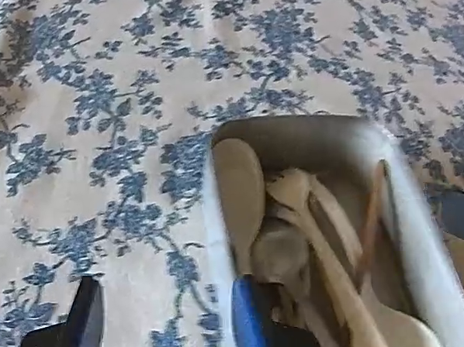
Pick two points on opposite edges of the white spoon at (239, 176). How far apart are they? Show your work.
Physical span: about 6.4 cm
Opposite edges: (232, 138), (252, 246)
Apparent span = sqrt((252 - 232)^2 + (246 - 138)^2) = 110 px
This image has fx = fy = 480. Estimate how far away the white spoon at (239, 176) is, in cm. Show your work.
Depth = focal length * physical span / apparent span = 480 * 6.4 / 110 = 27.9 cm
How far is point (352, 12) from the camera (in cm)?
48.4
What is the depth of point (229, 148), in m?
0.28
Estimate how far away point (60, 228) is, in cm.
29.0
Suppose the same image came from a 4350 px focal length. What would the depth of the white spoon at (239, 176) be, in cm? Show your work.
Depth = focal length * physical span / apparent span = 4350 * 6.4 / 110 = 253.1 cm
